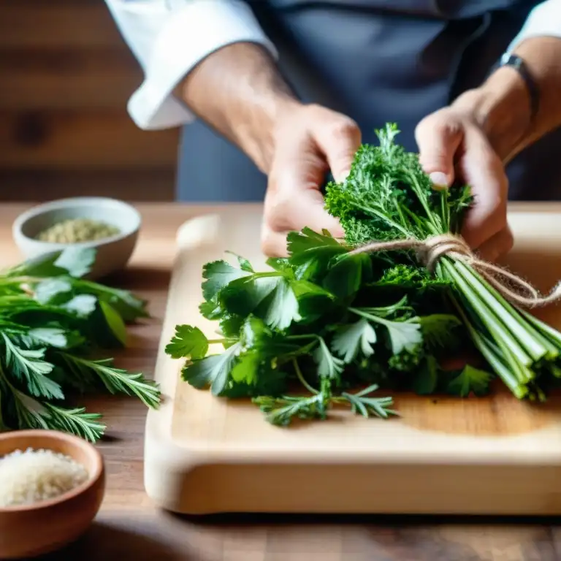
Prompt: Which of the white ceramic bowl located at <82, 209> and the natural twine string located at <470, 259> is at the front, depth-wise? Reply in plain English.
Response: That's the natural twine string.

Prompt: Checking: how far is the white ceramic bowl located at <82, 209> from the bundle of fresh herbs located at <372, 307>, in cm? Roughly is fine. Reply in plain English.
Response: About 37cm apart.

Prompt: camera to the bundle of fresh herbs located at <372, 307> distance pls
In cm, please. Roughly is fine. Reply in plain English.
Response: Depth: 102cm.

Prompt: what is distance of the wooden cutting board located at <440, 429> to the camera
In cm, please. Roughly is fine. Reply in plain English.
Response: Depth: 97cm.

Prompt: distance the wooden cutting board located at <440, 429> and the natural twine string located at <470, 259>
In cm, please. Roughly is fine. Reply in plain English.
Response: 14cm

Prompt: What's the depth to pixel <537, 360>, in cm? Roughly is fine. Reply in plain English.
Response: The camera is 97cm from pixel <537, 360>.

